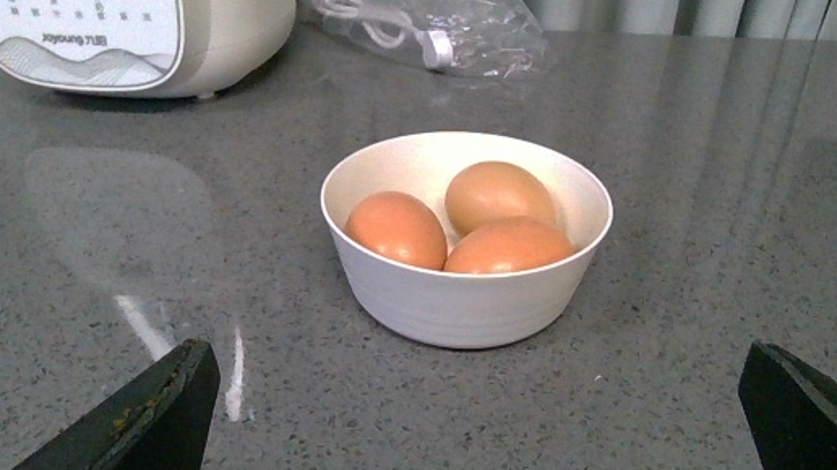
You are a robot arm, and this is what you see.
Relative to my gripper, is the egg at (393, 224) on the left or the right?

left

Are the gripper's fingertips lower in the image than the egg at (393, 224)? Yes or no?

yes

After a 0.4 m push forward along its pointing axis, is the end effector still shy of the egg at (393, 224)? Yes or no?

no

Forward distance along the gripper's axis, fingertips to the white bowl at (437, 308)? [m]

0.11 m

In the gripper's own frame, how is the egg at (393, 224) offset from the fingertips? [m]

left 0.02 m, down 0.06 m, forward 0.14 m

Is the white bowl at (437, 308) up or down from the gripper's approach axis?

down

